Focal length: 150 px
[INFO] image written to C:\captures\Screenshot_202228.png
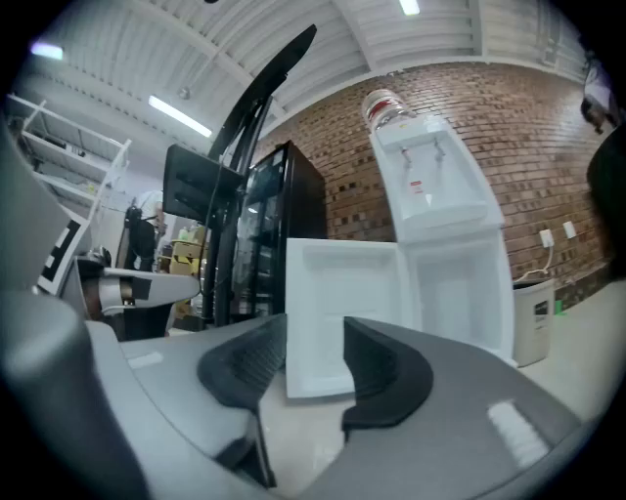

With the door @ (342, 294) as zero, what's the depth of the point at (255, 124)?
29.1 centimetres

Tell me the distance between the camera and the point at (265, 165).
74.3 centimetres

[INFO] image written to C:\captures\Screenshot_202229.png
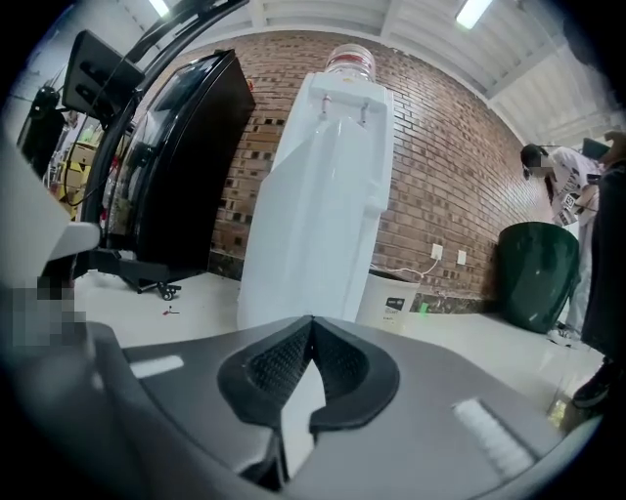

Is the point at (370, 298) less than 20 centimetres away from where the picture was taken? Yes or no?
no

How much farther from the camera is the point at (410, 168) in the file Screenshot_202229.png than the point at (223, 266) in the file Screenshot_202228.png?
28.5 centimetres

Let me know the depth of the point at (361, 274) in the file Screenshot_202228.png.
33.5 centimetres

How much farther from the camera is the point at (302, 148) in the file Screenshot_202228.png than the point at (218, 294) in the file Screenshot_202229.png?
75.2 centimetres

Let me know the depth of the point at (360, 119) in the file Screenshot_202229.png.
32.6 centimetres

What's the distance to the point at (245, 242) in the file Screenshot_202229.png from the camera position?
70.8 centimetres

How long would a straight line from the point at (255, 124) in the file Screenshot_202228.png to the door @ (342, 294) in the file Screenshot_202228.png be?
87.7 centimetres

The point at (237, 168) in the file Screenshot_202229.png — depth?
69.0 centimetres

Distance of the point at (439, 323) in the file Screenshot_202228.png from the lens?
25.6 centimetres

